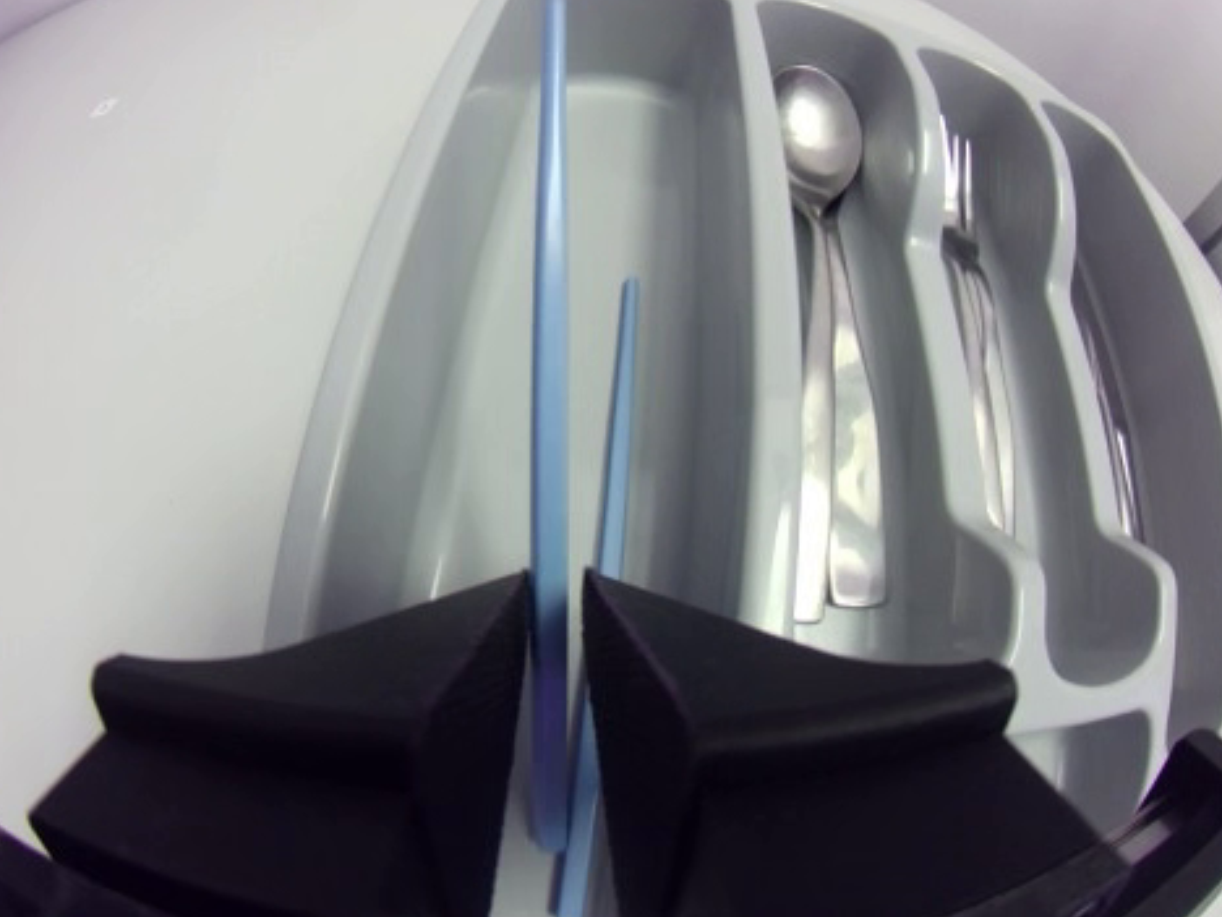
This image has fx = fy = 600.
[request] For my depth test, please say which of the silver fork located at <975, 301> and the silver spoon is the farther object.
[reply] the silver fork
